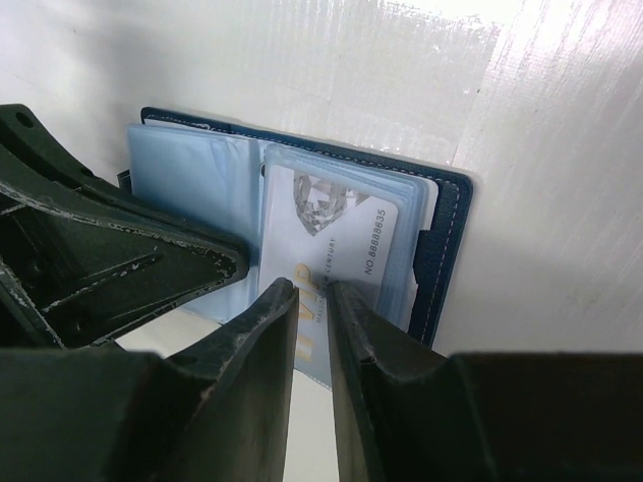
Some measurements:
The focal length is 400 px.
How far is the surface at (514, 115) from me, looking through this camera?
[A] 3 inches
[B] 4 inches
[B]
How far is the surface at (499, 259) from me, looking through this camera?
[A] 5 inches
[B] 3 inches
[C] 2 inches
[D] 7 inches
[A]
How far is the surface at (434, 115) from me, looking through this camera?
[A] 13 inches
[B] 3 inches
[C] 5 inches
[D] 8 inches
[C]
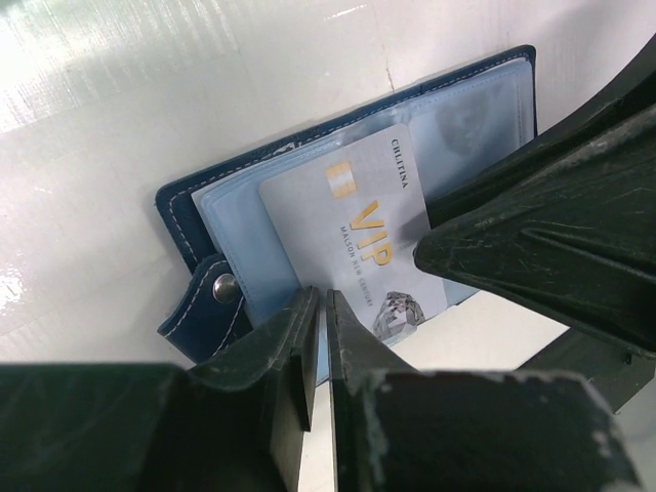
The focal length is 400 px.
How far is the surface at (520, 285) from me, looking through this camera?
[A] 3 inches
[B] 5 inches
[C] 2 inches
[B]
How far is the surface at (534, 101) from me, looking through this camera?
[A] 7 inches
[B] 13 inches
[A]
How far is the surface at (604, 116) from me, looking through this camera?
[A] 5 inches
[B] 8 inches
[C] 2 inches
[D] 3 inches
[A]
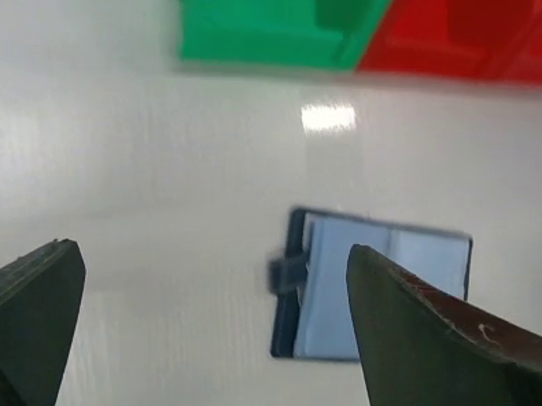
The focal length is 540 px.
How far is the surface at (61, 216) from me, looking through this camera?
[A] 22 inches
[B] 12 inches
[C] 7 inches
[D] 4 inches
[B]
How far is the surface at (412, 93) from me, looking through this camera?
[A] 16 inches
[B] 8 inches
[A]
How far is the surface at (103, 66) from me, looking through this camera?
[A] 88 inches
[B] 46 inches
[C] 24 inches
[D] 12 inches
[D]
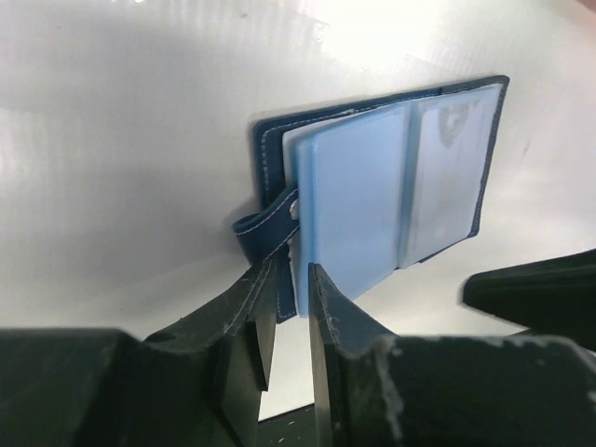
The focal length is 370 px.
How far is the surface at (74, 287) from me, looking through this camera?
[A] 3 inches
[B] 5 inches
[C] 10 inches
[B]
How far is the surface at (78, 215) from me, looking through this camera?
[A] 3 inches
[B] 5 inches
[B]
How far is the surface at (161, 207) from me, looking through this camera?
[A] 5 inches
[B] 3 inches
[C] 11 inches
[A]
